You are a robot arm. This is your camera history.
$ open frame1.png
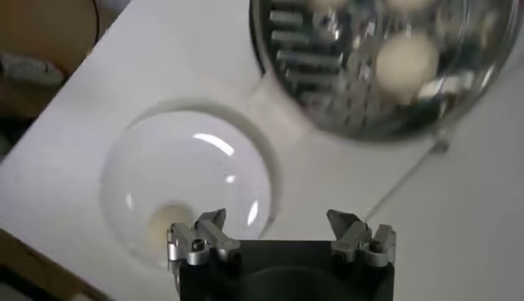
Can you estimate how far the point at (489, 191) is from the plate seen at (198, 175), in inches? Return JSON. {"answer_in": 24.4}
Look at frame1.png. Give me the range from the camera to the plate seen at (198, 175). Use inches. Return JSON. {"answer_in": 20.0}
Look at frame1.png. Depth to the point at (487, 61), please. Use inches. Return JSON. {"answer_in": 12.1}
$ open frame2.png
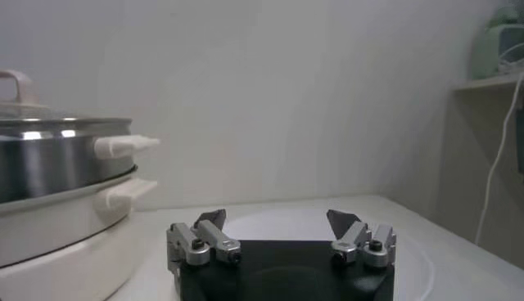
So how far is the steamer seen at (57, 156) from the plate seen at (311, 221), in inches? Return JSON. {"answer_in": 16.1}
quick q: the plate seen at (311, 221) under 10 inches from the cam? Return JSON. {"answer": false}
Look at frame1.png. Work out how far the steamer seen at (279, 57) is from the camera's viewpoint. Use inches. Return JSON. {"answer_in": 13.7}
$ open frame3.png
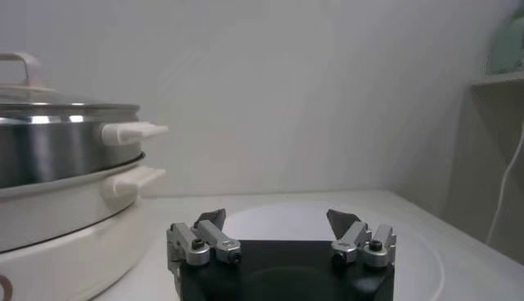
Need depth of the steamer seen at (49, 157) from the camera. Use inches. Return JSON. {"answer_in": 9.7}
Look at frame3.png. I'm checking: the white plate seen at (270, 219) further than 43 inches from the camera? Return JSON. {"answer": false}
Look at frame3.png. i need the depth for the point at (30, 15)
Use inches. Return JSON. {"answer_in": 23.1}
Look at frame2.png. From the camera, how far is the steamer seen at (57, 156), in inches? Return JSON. {"answer_in": 10.2}
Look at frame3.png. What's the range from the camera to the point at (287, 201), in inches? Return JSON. {"answer_in": 24.6}
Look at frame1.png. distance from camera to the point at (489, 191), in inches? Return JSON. {"answer_in": 22.9}
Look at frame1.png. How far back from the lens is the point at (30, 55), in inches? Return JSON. {"answer_in": 41.5}
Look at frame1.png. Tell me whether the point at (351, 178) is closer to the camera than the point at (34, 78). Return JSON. {"answer": true}
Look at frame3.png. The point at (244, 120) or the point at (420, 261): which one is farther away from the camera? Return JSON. {"answer": "point at (244, 120)"}
